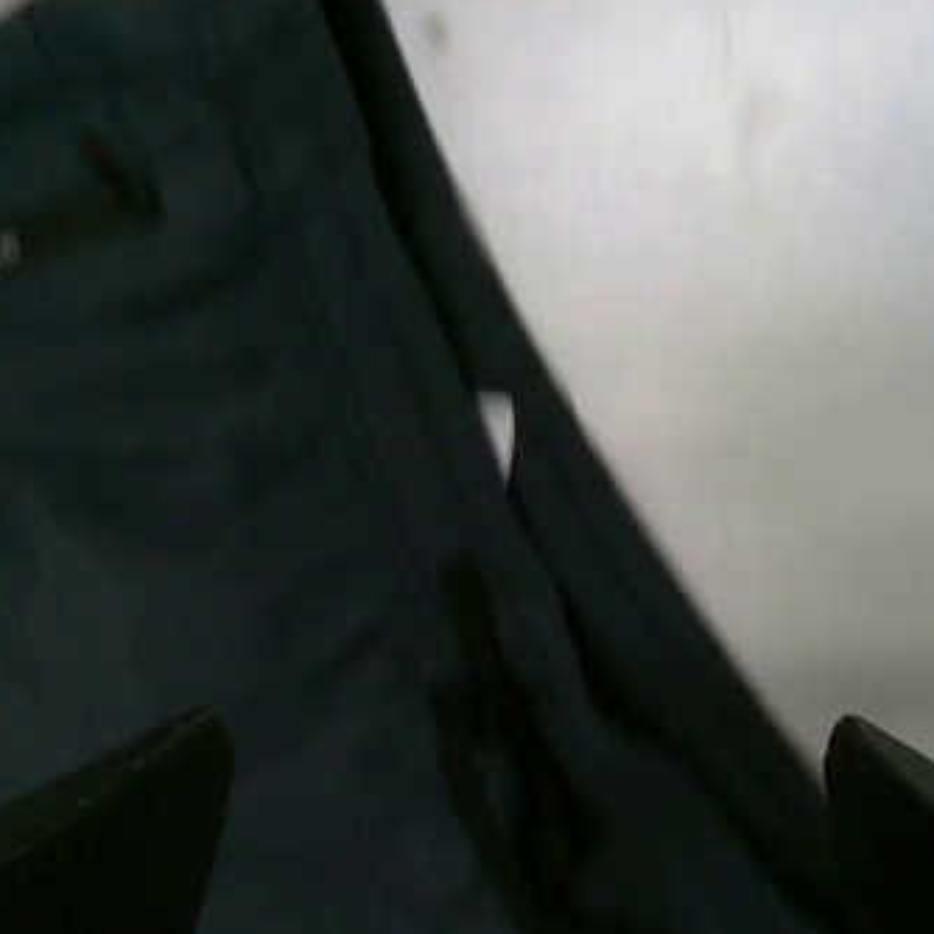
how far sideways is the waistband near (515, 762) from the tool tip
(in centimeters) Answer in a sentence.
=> The side offset from the fingertips to the waistband near (515, 762) works out to 1.0 cm left.
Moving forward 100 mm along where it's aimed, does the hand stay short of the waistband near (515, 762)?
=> nope
